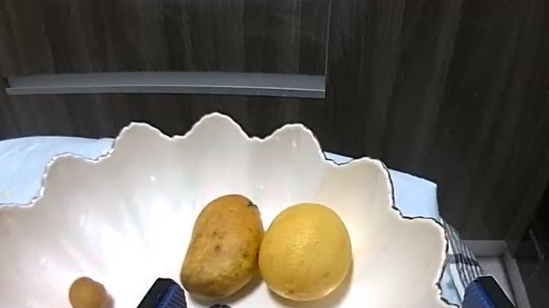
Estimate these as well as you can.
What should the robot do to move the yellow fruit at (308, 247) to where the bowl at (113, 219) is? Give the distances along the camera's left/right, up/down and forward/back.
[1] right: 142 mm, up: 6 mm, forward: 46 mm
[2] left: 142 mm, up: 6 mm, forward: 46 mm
[2] left: 142 mm, up: 6 mm, forward: 46 mm
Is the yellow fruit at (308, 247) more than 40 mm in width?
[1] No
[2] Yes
[2] Yes
